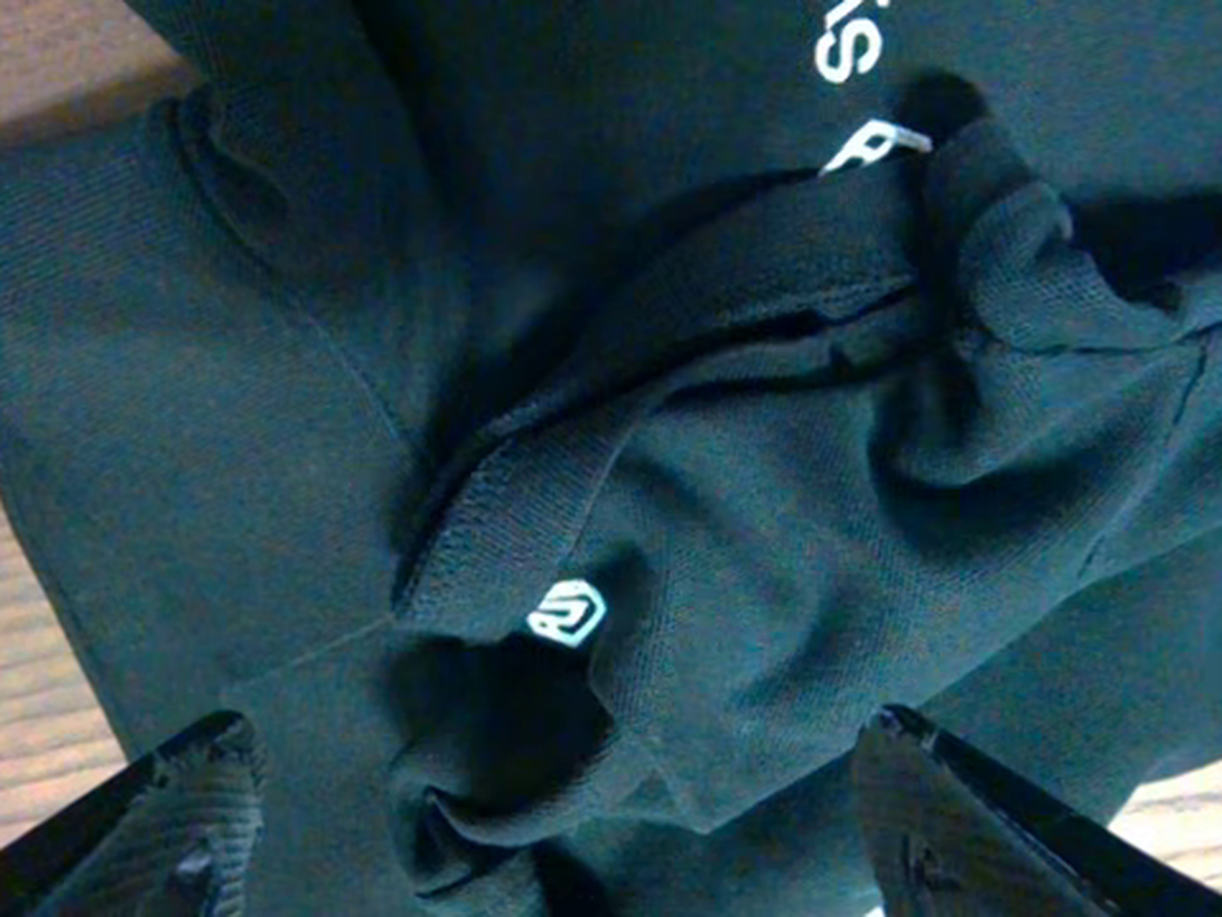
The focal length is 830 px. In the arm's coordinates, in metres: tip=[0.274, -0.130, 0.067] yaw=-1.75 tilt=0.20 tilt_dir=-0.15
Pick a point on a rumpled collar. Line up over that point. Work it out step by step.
Rumpled collar: pixel (579, 497)
Going straight down, the gripper lands at: (555, 591)
Error right in the image ~ 0.003 m
Error up in the image ~ 0.018 m
Image right, in the arm's axes = (cos(yaw), sin(yaw)) = (cos(-1.75), sin(-1.75)) = (-0.178, -0.984)
Image up, in the arm's axes = (-sin(yaw), cos(yaw)) = (0.984, -0.178)
Move = error right * image right + error up * image up = 0.003 * (-0.178, -0.984) + 0.018 * (0.984, -0.178) = (0.017, -0.006) m
Target = tip + move = (0.274, -0.130) + (0.017, -0.006) = (0.291, -0.136) m
Distance to move = sqrt(0.017**2 + (-0.006)**2) = 0.018 m
Lined up to begin with (within 0.02 m)? 0.018 < 0.02, so yes
